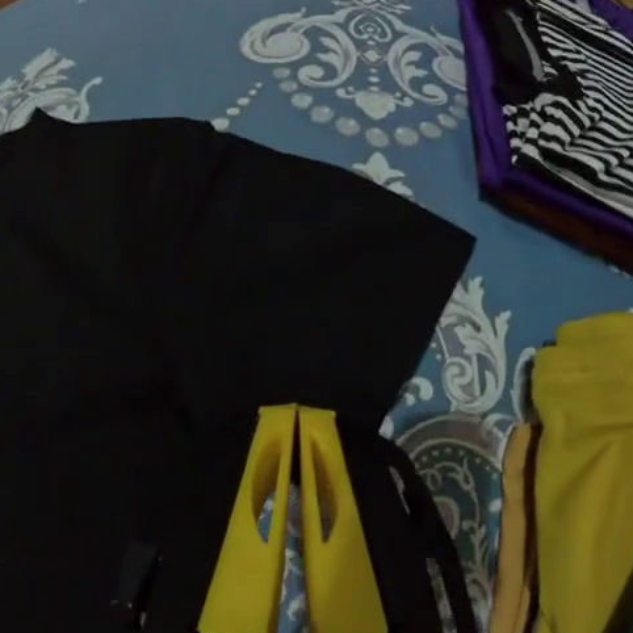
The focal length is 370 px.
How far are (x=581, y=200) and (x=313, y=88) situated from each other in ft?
0.786

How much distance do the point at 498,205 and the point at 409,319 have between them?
0.134m

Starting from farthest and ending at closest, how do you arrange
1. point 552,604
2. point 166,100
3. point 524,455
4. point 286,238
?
1. point 166,100
2. point 286,238
3. point 524,455
4. point 552,604

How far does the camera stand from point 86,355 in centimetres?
23.0

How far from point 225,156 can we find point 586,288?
0.992ft

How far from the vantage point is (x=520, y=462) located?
209 mm

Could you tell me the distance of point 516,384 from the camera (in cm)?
23.6

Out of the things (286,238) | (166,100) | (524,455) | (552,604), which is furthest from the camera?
(166,100)

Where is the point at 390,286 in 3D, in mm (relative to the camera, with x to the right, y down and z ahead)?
(49, -21, 250)

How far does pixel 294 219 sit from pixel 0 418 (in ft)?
0.881

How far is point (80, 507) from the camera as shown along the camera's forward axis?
0.195 meters

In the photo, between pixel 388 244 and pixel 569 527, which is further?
pixel 388 244

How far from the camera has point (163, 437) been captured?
0.703 feet

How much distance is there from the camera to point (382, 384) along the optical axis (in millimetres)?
230

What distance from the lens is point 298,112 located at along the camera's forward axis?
30.9 cm

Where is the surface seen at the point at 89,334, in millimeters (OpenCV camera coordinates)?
(-160, 5, 235)

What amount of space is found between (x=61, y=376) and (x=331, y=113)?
0.301m

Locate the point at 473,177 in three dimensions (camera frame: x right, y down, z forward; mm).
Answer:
(128, -120, 291)

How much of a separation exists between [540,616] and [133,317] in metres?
0.327

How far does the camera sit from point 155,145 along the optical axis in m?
0.284

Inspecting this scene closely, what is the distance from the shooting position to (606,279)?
0.884 ft

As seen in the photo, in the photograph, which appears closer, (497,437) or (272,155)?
(497,437)
